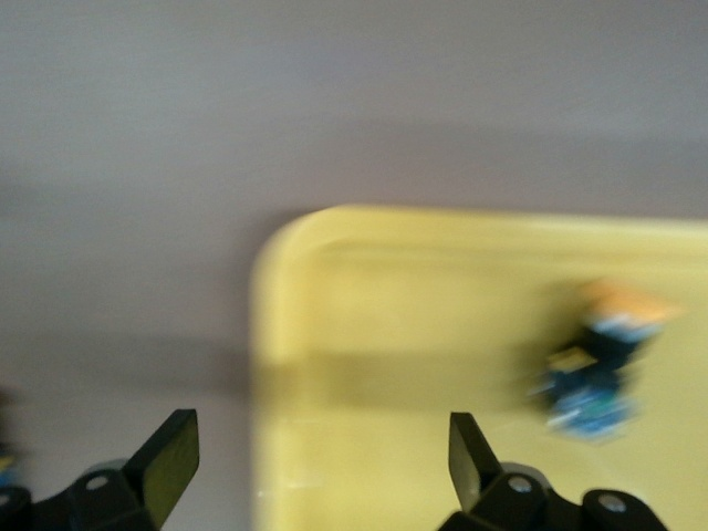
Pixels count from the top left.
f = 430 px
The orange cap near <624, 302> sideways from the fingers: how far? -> 15.0 centimeters to the right
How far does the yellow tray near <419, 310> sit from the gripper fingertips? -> 8.5 centimeters
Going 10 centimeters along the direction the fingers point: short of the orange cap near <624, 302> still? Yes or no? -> No
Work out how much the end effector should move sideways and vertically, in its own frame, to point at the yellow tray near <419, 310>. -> 4.5 centimeters to the right, 2.9 centimeters up
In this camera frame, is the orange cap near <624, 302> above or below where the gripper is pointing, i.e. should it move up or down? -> Up
